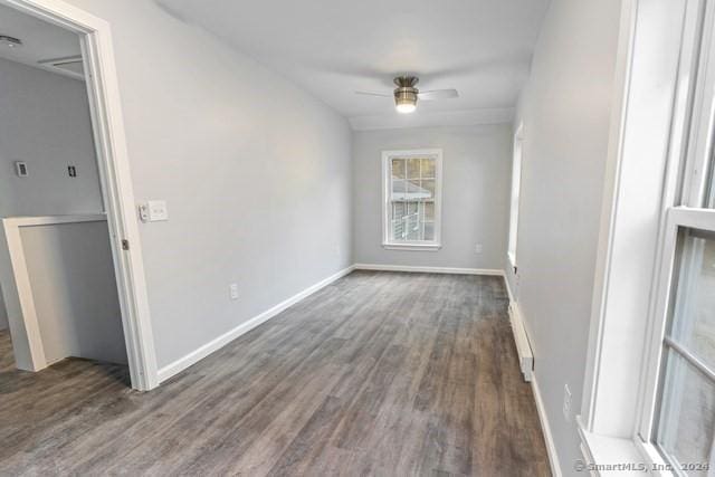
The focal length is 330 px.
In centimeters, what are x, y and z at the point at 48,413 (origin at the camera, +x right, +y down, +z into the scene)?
(-175, 100, 188)

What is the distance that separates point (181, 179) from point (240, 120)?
0.84 meters

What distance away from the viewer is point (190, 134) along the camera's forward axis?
93.1 inches

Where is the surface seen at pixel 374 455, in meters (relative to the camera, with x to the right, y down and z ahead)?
(0.08, 1.03, 1.57)

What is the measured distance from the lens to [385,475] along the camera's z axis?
1454 millimetres

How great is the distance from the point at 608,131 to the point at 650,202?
0.80ft

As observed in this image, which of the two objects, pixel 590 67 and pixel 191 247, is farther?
pixel 191 247

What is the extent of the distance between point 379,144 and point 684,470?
16.4 ft

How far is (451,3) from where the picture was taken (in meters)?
2.07

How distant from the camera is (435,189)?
5.25 metres

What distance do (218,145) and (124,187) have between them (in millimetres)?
856

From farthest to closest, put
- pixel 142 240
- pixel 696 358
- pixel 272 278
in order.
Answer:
pixel 272 278 → pixel 142 240 → pixel 696 358

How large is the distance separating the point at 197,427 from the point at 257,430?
330mm

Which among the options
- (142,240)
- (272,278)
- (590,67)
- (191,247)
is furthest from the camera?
(272,278)

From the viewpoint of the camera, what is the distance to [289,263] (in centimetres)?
371

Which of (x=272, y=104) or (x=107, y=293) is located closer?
(x=107, y=293)

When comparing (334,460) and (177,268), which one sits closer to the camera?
(334,460)

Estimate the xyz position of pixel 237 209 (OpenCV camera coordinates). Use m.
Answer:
(-1.04, -0.25, 2.86)

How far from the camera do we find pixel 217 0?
204cm

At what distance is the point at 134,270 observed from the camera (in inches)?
78.6

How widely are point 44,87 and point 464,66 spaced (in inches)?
156

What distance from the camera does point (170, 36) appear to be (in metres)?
2.19

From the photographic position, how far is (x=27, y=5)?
1.51 m
